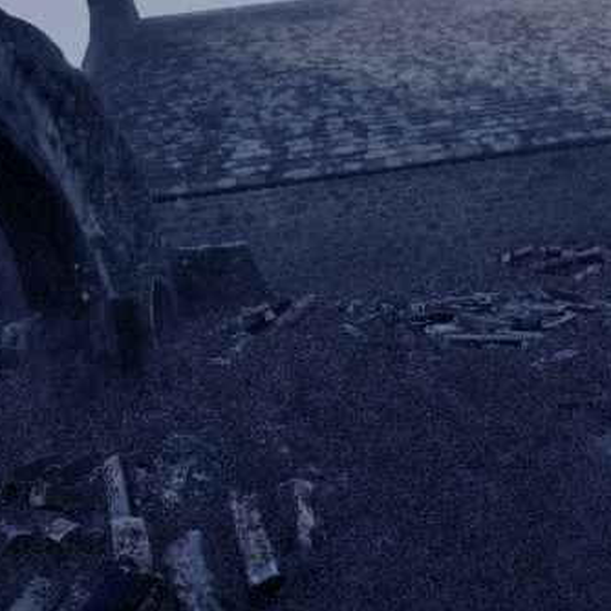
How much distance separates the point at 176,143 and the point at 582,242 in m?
10.5

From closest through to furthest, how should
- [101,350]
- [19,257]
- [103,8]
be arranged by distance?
[19,257]
[101,350]
[103,8]

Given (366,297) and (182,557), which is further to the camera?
(366,297)

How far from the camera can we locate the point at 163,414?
741 centimetres

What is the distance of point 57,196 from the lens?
631 centimetres

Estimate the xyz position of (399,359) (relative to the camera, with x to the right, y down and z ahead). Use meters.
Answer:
(1.17, 0.61, 7.66)

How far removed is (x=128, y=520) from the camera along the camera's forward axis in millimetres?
4027

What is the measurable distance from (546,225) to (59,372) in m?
11.8

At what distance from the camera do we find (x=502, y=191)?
46.7ft

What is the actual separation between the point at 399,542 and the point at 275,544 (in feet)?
2.72

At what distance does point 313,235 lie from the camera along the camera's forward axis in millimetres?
14088

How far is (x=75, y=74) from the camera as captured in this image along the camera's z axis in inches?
273

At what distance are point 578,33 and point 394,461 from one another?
17.0 m

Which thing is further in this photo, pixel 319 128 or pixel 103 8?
pixel 103 8

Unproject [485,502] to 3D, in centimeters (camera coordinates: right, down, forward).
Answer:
(120, 127, 429)

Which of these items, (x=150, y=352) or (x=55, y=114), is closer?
(x=55, y=114)

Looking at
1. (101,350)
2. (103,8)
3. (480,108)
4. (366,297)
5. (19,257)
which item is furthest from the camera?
(103,8)

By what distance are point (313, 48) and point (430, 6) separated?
15.6 feet

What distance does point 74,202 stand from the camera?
6.69 m

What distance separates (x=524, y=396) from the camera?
5911 mm

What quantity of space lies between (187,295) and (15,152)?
6.29 metres

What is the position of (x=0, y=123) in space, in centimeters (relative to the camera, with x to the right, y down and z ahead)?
(-284, -170, 512)

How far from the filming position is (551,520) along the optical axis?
3925mm
